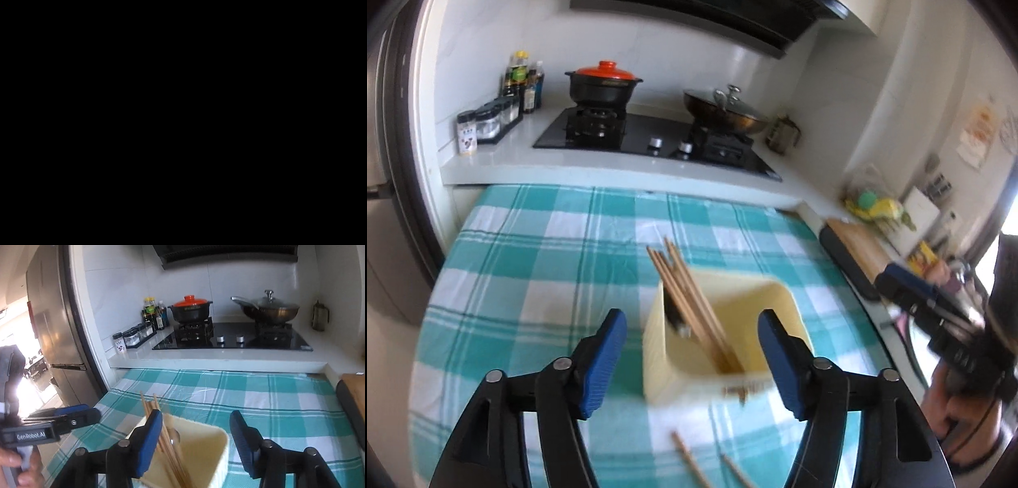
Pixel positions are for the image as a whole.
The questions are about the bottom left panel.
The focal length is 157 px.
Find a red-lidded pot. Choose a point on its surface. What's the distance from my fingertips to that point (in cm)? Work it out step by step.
Where the fingertips would meet: at (195, 413), depth ≈ 12.9 cm
Red-lidded pot: at (191, 311), depth ≈ 76.0 cm
Forward = object depth − fingertip depth = 76.0 − 12.9 = 63.1 cm
Right of the fingertips ≈ -1.7 cm
Down from the fingertips ≈ -34.1 cm
Straight-line distance = √(forward² + right² + down²) = √(63.1² + (-1.7)² + (-34.1)²) = 71.7 cm
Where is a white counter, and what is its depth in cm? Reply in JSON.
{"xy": [223, 358], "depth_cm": 58.7}
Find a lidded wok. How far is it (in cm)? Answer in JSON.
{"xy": [269, 309], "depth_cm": 58.7}
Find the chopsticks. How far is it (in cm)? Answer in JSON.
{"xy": [172, 452], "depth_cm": 24.8}
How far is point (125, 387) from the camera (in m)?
0.600
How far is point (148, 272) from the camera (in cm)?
100.2
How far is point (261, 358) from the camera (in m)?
0.546
